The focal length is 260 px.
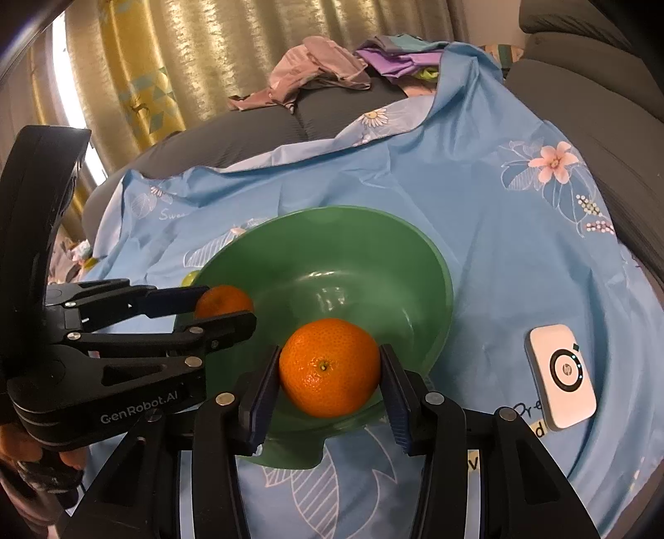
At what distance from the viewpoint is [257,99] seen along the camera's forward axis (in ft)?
1.729

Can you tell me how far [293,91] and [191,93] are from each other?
58.2 cm

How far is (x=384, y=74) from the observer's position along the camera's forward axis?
43.0 centimetres

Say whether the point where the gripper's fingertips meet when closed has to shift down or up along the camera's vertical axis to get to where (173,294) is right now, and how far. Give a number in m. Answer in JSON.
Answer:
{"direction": "up", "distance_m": 0.029}

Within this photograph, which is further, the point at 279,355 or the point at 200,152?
the point at 200,152

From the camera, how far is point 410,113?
0.447 metres

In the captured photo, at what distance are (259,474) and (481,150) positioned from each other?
641 mm

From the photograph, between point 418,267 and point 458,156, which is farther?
point 458,156

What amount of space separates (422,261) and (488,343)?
9.7 cm

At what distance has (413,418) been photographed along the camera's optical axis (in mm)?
68

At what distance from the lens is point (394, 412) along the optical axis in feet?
0.262

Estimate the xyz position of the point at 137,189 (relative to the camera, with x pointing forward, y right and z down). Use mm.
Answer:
(505, -518, -255)

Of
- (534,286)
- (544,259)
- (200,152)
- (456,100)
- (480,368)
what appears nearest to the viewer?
(480,368)

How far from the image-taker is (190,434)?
0.059m

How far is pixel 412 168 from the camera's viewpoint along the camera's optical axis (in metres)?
0.447

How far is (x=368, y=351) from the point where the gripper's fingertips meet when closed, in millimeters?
33

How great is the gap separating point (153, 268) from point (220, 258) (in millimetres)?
226

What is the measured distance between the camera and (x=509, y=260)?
10.00 inches

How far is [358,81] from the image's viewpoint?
45.5 cm

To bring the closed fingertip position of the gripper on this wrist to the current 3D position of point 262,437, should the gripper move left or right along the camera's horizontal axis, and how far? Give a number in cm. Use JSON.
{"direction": "left", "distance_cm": 2.4}

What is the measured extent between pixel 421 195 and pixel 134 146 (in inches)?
47.07

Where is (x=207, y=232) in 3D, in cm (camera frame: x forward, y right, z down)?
(43.1, -22.9, -9.7)

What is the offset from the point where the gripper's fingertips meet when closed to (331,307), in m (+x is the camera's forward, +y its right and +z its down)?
(0.122, 0.000, -0.014)

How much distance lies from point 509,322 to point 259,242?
10.24 inches

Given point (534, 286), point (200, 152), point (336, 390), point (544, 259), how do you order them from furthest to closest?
point (200, 152), point (544, 259), point (534, 286), point (336, 390)

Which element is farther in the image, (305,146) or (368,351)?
(305,146)

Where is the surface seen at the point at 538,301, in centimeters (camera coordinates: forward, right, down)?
(20.7, 22.3, 1.8)
